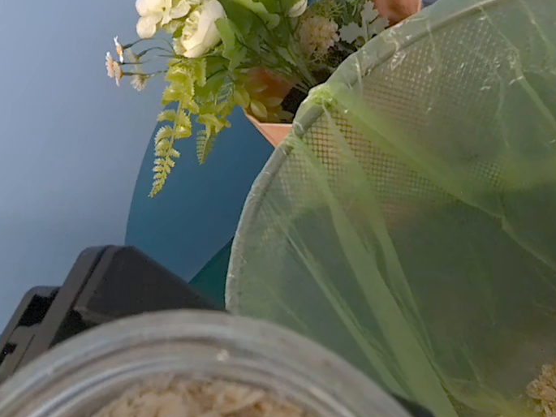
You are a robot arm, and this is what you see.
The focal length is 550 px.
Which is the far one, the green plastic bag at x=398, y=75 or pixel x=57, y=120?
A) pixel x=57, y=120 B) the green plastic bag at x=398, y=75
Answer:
A
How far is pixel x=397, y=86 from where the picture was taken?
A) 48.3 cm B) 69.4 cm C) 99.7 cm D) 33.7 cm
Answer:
D
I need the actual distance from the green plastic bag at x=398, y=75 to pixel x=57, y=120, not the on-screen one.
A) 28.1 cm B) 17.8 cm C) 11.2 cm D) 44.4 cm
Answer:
D
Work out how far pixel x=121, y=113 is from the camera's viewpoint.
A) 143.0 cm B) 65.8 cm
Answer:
B
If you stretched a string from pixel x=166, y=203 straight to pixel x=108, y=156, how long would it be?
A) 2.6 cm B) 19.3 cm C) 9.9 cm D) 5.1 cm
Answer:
C
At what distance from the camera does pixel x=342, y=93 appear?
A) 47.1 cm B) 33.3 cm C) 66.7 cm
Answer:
B
